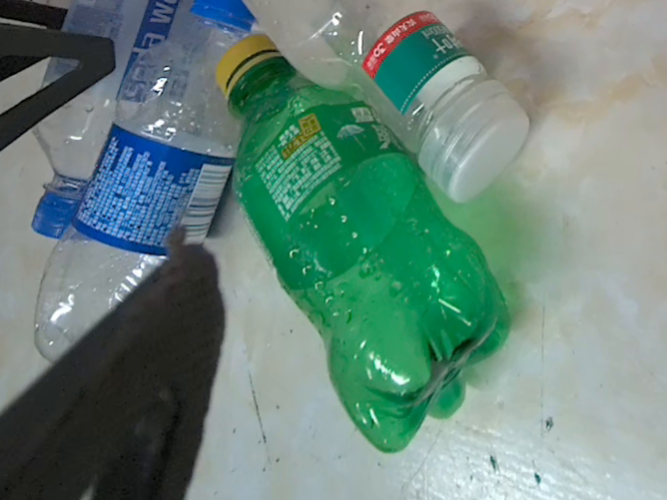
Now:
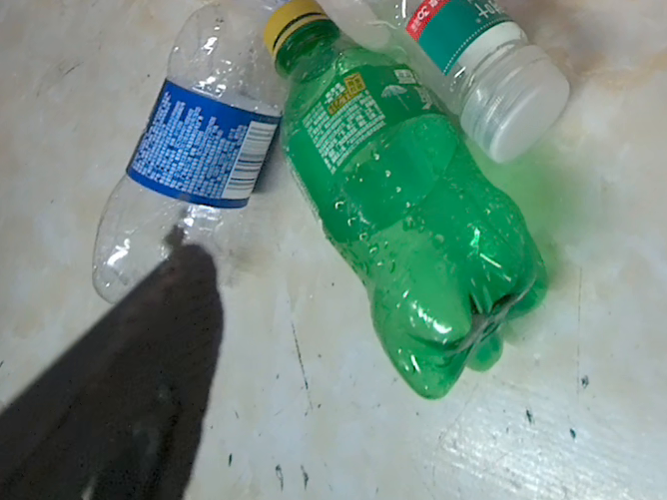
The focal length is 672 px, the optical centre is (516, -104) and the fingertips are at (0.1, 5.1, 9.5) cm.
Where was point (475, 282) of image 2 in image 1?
[435, 328]
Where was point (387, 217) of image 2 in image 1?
[343, 263]
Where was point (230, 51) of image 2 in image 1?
[180, 92]
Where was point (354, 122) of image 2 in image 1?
[309, 165]
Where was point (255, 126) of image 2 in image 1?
[208, 169]
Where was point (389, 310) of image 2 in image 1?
[347, 361]
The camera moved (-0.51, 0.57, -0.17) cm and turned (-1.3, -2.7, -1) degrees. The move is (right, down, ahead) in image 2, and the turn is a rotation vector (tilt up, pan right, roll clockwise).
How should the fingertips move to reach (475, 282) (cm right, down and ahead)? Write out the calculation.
Match in image 1: (435, 328)
Lens distortion: small, but non-square pixels can throw off triangulation
Depth by eye ≈ 23.0 cm
Right of the camera ≈ -1.4 cm
Down from the camera ≈ 12.4 cm
Offset = (right, down, depth) - fingertips = (-1.4, 12.4, 23.0) - (0.1, 5.1, 9.5) = (-1.5, 7.3, 13.5) cm
Between the fingers? no
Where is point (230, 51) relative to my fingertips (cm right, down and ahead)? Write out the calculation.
Match in image 1: (180, 92)
Lens distortion: small, but non-square pixels can throw off triangulation
Depth by eye ≈ 32.5 cm
Right of the camera ≈ -13.8 cm
Down from the camera ≈ 7.0 cm
Offset = (right, down, depth) - fingertips = (-13.8, 7.0, 32.5) - (0.1, 5.1, 9.5) = (-13.9, 1.9, 23.0) cm
Between the fingers? no
